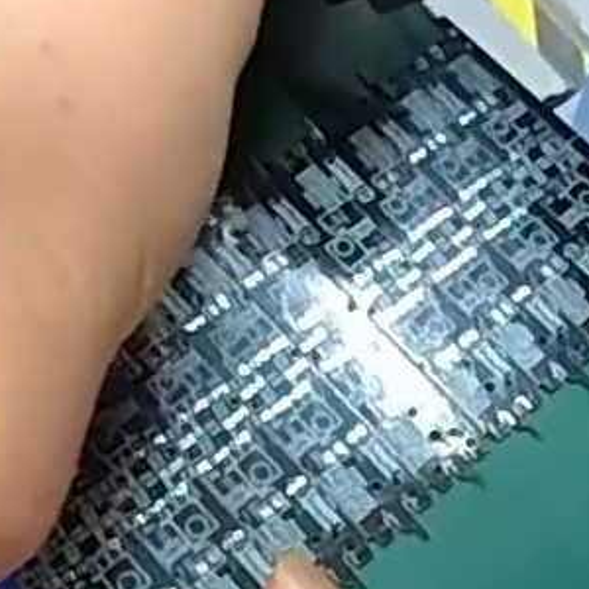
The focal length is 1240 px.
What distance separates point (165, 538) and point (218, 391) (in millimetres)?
31

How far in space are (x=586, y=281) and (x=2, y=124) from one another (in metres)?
0.135

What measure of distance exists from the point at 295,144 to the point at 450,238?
38mm

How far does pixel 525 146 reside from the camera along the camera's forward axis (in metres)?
0.270

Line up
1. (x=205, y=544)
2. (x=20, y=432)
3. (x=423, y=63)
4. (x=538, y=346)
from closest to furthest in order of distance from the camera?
1. (x=20, y=432)
2. (x=205, y=544)
3. (x=538, y=346)
4. (x=423, y=63)

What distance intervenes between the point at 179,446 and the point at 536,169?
0.099 m

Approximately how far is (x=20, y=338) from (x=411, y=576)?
9.7 cm

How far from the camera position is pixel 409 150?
0.875ft

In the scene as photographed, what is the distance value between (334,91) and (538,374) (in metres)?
0.076

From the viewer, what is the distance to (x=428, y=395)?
0.242m

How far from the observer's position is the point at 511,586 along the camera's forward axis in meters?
0.227

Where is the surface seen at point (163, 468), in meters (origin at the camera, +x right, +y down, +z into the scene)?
(-0.024, 0.032, 0.228)

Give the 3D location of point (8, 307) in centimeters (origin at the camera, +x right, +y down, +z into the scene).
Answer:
(-3.8, 0.2, 16.3)

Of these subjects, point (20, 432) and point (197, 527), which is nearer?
point (20, 432)

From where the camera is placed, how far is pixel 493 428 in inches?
9.52

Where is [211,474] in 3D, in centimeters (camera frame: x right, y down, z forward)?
(-1.6, 3.3, 22.9)

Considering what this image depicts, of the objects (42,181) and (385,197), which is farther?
(385,197)

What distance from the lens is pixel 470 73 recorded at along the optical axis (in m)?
0.277

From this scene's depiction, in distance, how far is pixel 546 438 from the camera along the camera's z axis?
242 mm

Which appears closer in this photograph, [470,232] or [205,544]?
[205,544]

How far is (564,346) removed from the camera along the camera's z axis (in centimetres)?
25.0

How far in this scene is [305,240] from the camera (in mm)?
254

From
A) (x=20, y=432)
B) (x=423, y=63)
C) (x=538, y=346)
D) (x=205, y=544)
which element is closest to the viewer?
(x=20, y=432)
